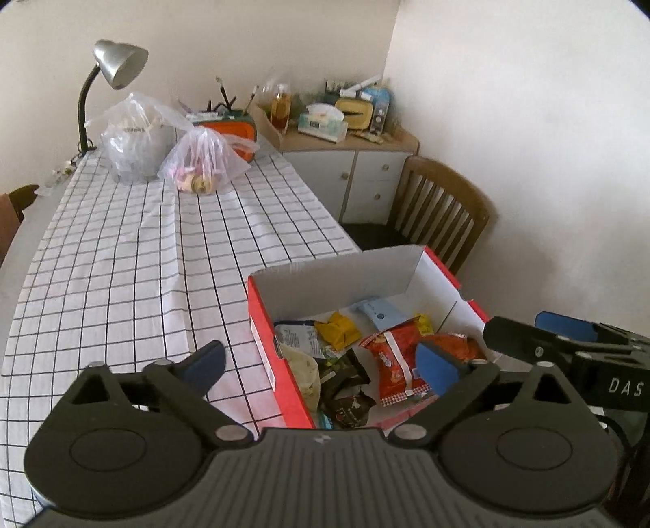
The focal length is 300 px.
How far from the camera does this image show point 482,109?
823mm

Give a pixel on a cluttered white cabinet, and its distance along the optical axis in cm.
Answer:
(358,175), 108.9 cm

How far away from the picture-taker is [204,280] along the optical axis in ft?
1.552

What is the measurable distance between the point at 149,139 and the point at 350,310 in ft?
2.040

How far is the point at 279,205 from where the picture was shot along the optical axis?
67.3 centimetres

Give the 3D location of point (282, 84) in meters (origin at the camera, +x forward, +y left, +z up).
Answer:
(0.879, 0.130, 0.626)

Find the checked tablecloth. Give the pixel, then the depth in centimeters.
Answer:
(122,264), 46.0 centimeters

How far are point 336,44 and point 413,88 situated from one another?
1.216ft

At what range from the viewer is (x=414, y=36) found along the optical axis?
0.947m

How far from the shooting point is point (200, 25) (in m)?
0.726

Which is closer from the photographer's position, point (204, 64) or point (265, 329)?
point (265, 329)

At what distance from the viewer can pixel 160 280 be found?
45.1 centimetres

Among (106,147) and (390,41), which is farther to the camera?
(390,41)

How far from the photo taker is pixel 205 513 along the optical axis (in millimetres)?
35

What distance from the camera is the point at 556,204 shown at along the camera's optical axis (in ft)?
2.261

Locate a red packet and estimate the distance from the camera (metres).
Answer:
(392,362), 0.357 metres

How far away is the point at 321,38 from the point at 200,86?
510 mm

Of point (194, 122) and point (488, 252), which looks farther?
point (488, 252)

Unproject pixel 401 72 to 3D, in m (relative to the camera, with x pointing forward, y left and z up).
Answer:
(1.080, -0.347, 0.857)

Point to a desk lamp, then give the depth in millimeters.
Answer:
(118, 65), 502 millimeters

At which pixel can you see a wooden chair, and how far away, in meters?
[439, 215], 1.082 meters

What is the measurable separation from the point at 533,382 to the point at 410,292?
17.60 inches
